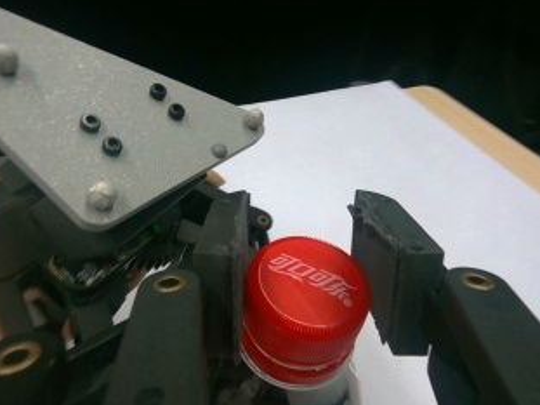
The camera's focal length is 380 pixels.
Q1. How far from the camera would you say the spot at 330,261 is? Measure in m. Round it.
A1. 0.09 metres.

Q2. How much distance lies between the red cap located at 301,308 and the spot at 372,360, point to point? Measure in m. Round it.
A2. 0.23 metres.

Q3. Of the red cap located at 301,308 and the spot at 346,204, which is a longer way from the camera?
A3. The spot at 346,204.

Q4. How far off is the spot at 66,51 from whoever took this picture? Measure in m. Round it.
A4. 0.11 metres.

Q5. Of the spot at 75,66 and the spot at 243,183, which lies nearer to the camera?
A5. The spot at 75,66.

